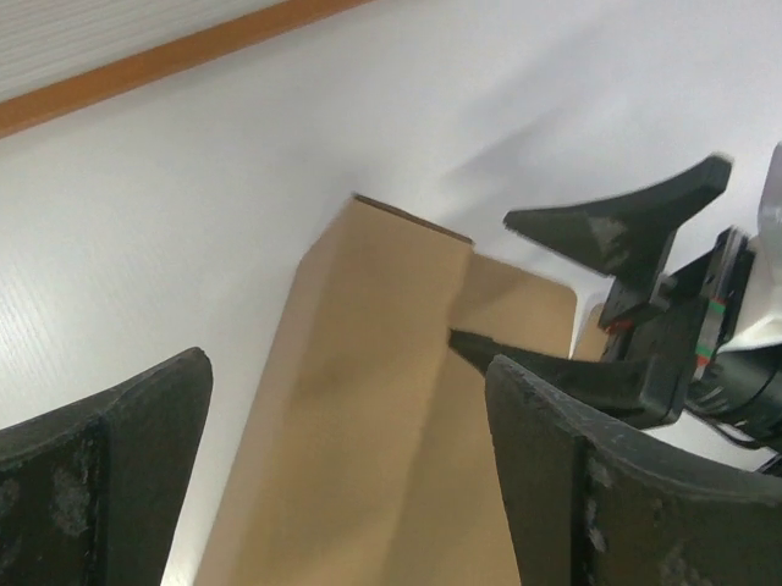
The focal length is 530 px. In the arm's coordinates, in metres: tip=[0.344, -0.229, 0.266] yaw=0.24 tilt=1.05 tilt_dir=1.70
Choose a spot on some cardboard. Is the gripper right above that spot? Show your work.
Cardboard: pixel (364, 503)
Going straight down, the gripper lands at: (319, 363)
Offset right in the image ≈ 0.021 m
Offset up in the image ≈ -0.058 m
Image right, in the arm's axes = (cos(yaw), sin(yaw)) = (cos(0.24), sin(0.24)) = (0.971, 0.238)
Image up, in the arm's axes = (-sin(yaw), cos(yaw)) = (-0.238, 0.971)
Move = offset right · image right + offset up · image up = 0.021 · (0.971, 0.238) + (-0.058) · (-0.238, 0.971) = (0.034, -0.051) m
Target = tip + move = (0.344, -0.229) + (0.034, -0.051) = (0.378, -0.280) m
Distance to move = √(0.034² + (-0.051)²) = 0.061 m
Lined up (within 0.02 m)? 0.061 ≥ 0.02, so no
